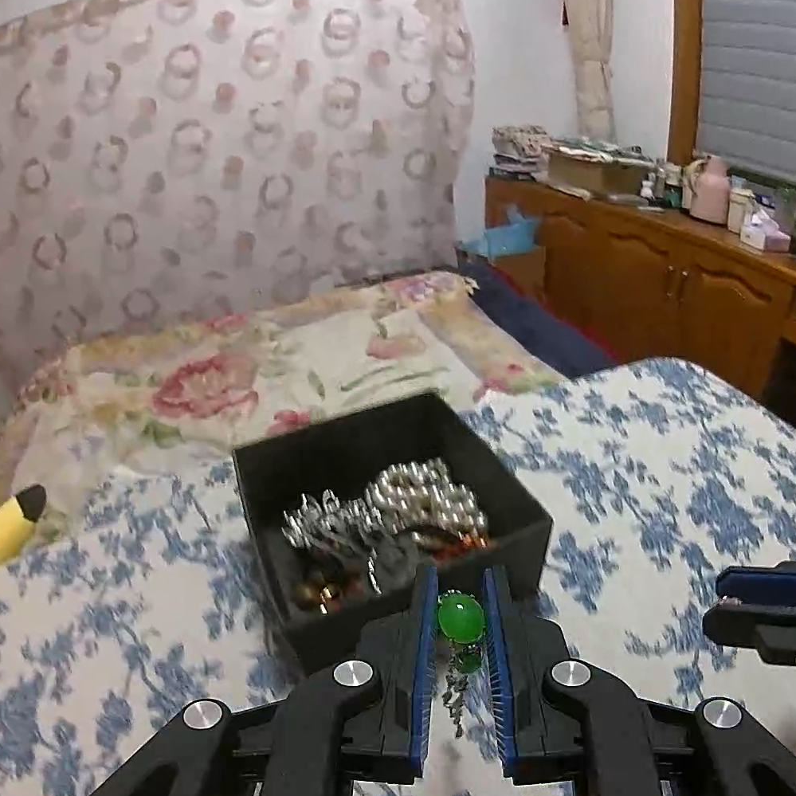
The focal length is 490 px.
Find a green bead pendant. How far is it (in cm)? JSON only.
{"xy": [460, 617], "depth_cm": 11.3}
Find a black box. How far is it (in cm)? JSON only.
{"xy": [340, 456], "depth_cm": 29.0}
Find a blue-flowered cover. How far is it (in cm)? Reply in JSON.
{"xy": [663, 477], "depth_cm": 32.7}
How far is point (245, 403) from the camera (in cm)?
91.2
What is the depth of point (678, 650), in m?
0.22
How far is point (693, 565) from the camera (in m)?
0.27
